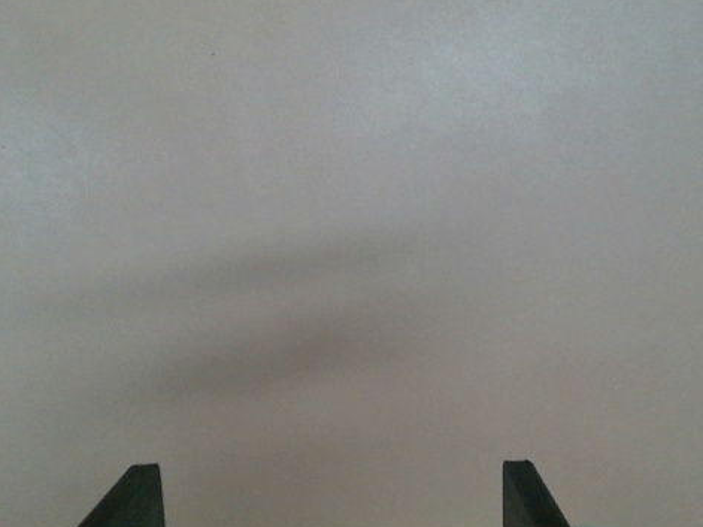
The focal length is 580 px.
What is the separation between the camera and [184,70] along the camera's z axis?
582mm

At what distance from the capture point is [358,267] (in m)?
0.607

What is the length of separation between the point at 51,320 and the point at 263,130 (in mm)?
316

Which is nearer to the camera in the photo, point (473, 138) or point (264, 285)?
point (473, 138)

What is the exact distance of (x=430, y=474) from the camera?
64.4 centimetres

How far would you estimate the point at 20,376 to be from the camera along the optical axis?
660 mm

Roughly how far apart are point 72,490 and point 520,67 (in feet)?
2.238

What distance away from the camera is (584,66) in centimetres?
55.0

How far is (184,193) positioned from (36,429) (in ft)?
1.082

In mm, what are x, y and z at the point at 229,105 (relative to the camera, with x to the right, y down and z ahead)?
(-123, -160, 585)

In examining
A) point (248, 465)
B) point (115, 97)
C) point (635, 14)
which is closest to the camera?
point (635, 14)

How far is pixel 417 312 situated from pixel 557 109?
0.816ft

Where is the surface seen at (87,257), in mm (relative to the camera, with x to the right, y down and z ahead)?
(-282, -6, 627)

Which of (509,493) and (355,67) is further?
(355,67)

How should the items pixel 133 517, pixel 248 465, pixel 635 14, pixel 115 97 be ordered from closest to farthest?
pixel 133 517 < pixel 635 14 < pixel 115 97 < pixel 248 465

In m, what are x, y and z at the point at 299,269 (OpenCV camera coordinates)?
(-0.054, 0.006, 0.612)

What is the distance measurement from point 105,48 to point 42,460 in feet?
1.536

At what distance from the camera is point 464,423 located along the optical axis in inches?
24.78

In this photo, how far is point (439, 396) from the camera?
0.626 m

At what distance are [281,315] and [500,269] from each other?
237 millimetres

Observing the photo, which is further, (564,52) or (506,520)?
(564,52)

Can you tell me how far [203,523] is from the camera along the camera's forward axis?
679mm

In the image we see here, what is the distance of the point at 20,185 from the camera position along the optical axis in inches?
24.31
